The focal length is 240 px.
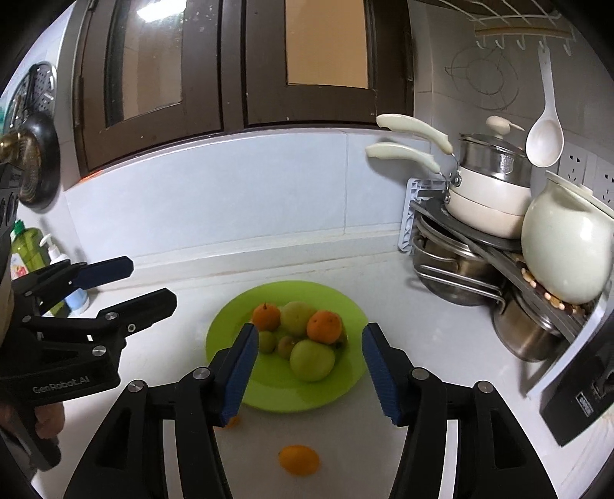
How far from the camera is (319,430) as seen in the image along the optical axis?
204 mm

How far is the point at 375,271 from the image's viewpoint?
1.443ft

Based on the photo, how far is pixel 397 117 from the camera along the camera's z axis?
11.53 inches

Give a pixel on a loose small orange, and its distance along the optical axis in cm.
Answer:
(298, 460), 15.7 cm

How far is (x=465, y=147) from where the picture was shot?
0.934 feet

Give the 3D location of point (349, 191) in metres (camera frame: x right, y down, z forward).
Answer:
(0.072, -0.134, 0.423)

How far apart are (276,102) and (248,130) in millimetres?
75

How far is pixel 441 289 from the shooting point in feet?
1.176

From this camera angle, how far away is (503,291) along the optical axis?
28.0 centimetres

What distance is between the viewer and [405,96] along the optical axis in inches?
15.34

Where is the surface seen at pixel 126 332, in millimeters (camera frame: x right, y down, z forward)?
(-96, 36, 91)

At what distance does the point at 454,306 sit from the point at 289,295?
0.935ft

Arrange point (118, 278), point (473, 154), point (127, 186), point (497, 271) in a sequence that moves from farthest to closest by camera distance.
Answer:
point (127, 186) > point (497, 271) > point (473, 154) > point (118, 278)

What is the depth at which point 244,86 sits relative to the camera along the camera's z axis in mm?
333

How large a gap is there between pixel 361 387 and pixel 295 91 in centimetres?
48.8

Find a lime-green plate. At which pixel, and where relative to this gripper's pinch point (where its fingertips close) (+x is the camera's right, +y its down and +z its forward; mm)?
(276,395), offset (-38, 108, 99)

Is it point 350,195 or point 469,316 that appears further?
point 350,195

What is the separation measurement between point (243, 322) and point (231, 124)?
1.143ft
